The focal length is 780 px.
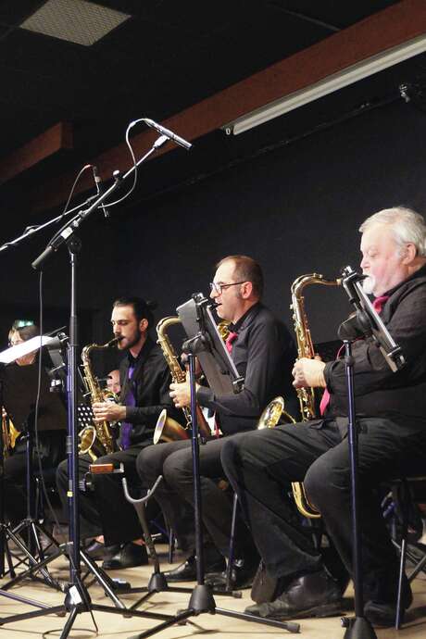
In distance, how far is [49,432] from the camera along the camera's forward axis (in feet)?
16.9

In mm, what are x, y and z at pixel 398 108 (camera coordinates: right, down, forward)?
(1434, -1627, 5988)

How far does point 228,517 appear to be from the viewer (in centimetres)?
356

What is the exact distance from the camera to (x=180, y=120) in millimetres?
6770

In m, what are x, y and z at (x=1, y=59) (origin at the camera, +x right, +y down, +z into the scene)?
(-1.62, -1.99, 5.93)

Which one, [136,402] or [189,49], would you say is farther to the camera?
[189,49]

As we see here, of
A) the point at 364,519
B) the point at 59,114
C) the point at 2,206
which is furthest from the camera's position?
the point at 2,206

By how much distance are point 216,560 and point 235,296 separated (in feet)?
4.39

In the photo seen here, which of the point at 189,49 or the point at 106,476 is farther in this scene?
the point at 189,49

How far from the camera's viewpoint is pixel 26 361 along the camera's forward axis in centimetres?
577

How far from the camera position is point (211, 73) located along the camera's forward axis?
620 cm

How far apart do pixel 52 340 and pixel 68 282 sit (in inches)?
205

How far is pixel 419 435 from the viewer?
2.77m

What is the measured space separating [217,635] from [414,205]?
3.90 m

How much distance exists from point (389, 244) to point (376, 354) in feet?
1.72

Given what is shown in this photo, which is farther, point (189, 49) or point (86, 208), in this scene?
point (189, 49)

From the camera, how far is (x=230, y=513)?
357 cm

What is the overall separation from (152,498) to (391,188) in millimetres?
3158

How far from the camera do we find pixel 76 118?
6.93 m

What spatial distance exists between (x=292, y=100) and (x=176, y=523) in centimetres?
365

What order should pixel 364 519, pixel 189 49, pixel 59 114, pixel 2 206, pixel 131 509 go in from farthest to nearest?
pixel 2 206 → pixel 59 114 → pixel 189 49 → pixel 131 509 → pixel 364 519

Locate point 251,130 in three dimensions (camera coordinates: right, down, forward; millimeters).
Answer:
(340, -1675, 6855)

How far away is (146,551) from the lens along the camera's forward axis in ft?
15.5
